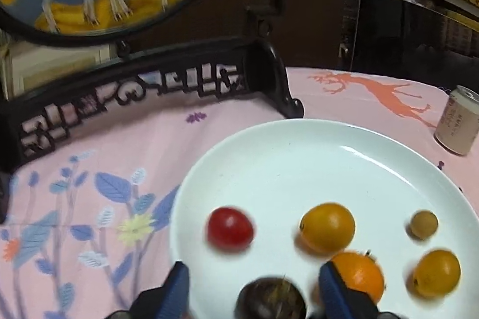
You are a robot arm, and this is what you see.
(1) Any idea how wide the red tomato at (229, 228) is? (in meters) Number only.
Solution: 0.031
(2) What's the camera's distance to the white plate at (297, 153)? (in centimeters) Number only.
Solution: 26.1
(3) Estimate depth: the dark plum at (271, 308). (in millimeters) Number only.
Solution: 134
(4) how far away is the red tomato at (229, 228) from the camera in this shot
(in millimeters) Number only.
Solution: 171
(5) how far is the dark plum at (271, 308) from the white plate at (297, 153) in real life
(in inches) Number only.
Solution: 6.5
